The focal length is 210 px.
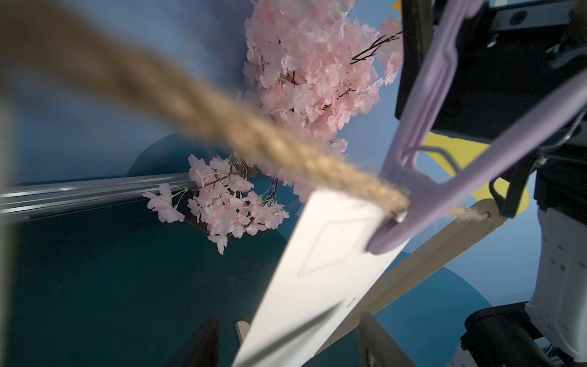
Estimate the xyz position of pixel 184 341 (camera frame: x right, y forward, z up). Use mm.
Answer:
(-187, 362, -242)

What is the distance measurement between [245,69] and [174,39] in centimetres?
13.9

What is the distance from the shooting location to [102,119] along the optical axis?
344 mm

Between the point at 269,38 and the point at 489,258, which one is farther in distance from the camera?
the point at 489,258

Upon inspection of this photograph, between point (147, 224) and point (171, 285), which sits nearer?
point (171, 285)

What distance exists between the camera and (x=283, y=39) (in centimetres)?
29.6

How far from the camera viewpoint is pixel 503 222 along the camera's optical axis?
18.3 cm

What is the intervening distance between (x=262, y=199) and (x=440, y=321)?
0.691 m

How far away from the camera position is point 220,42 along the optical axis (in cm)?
38.8

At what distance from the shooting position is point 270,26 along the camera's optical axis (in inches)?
11.66

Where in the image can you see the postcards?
(317, 269)

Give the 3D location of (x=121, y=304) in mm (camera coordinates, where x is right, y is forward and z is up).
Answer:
(-282, 342, -170)

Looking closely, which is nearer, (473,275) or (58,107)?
(58,107)

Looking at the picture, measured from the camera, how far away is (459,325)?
2.079ft

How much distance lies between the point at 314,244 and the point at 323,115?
431 mm

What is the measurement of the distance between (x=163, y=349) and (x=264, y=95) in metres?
0.449

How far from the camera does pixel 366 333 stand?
82mm

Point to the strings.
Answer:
(222, 121)

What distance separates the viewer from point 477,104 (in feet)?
0.382
